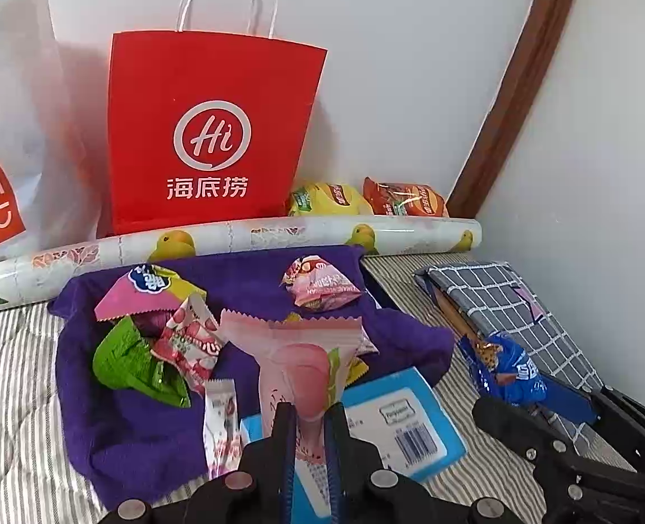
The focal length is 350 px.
Prompt: distance camera the spot at pixel column 381, row 264
A: 0.300 meters B: 0.514 meters C: 0.175 meters D: 0.102 meters
Response: B

Prompt: What's the distance from my viewpoint to the spot at pixel column 56, row 374?
A: 0.732 meters B: 0.376 meters C: 0.099 meters D: 0.193 meters
Response: D

Prompt: What is the distance between the camera and the spot at pixel column 481, row 216?
A: 0.744 meters B: 0.101 meters C: 0.382 meters D: 0.196 meters
Response: A

Prompt: Can you tell me which is farther away, the spot at pixel column 502, row 367 or the spot at pixel column 413, row 247?
A: the spot at pixel column 502, row 367 B: the spot at pixel column 413, row 247
Response: B

Prompt: When you look at this picture and think about how far things are from the camera, which would you say is nearer, the spot at pixel column 550, row 194 or the spot at pixel column 444, row 447?
A: the spot at pixel column 550, row 194 B: the spot at pixel column 444, row 447
Response: B

